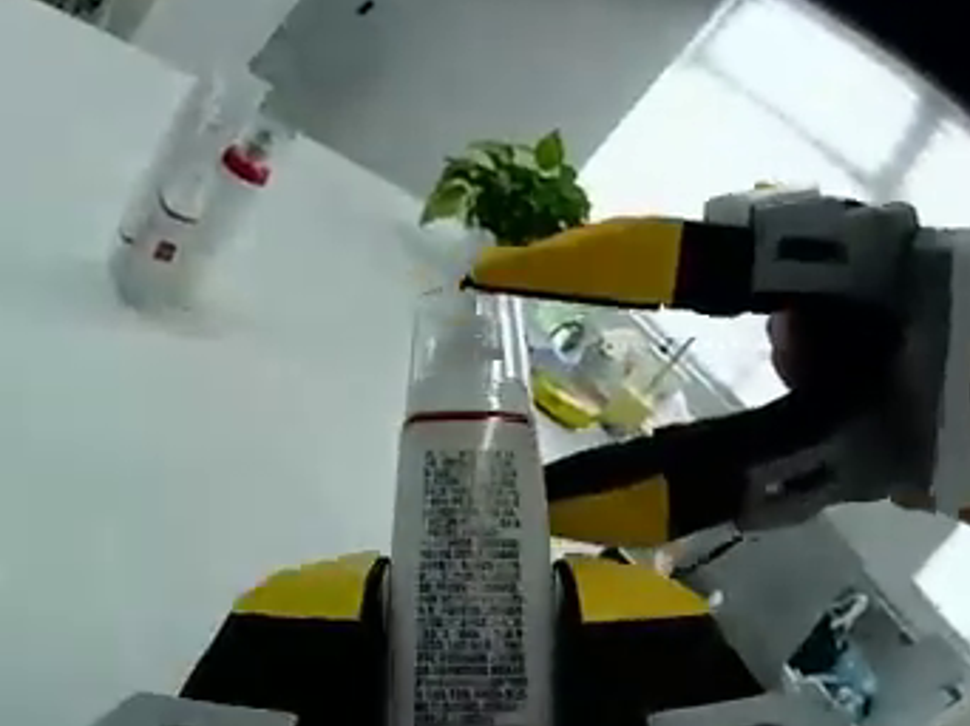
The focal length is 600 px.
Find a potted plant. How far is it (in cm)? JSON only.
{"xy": [514, 191], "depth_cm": 119.6}
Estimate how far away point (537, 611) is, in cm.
8.6
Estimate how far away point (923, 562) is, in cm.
180.4
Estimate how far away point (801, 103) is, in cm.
238.8
